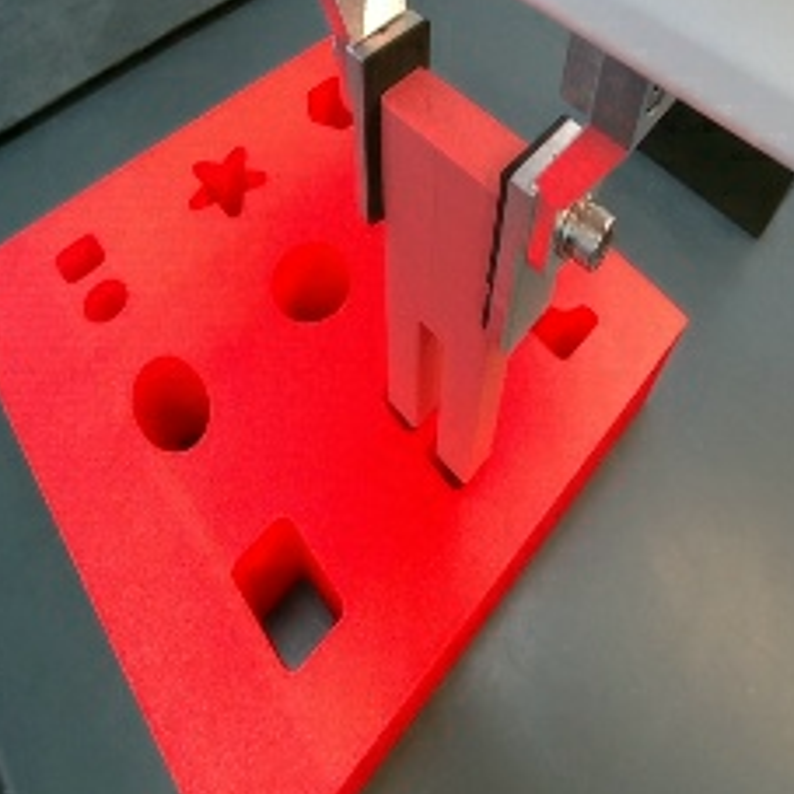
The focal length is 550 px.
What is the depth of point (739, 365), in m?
0.284
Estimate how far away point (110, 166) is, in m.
0.338
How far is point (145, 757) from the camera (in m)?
0.202
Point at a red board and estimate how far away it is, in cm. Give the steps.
Location: (187, 372)
Edges: (12, 243), (495, 596)
Size in the image = sqrt((495 - 12)**2 + (596 - 243)**2) = 598 px
True size ~ 23.6 cm
Depth = focal length * true size / size in the image = 550 * 23.6 / 598 = 21.7 cm
